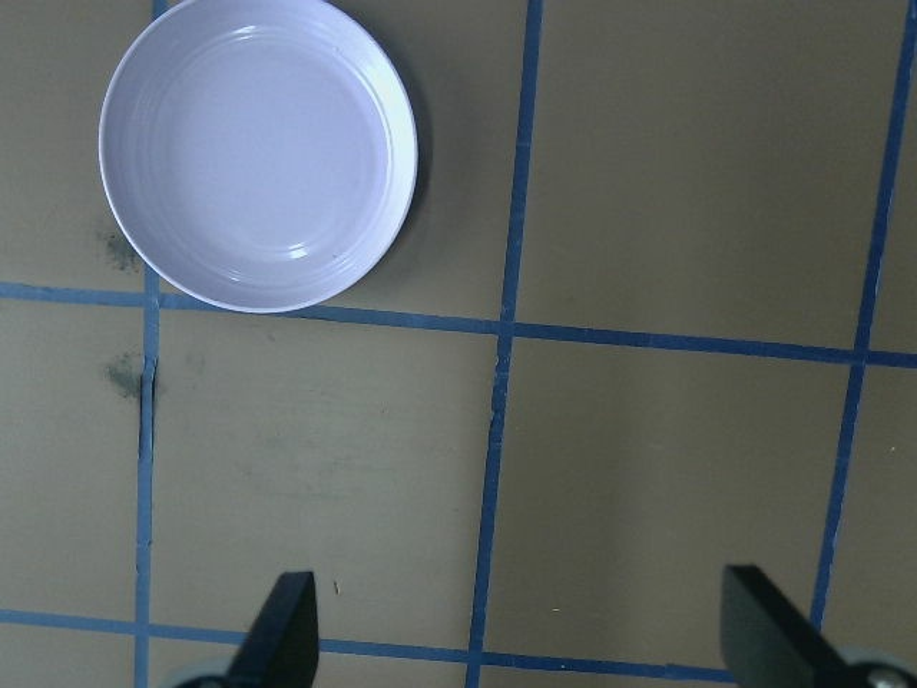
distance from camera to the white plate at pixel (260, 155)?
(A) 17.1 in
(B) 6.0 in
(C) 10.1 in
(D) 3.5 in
(A) 17.1 in
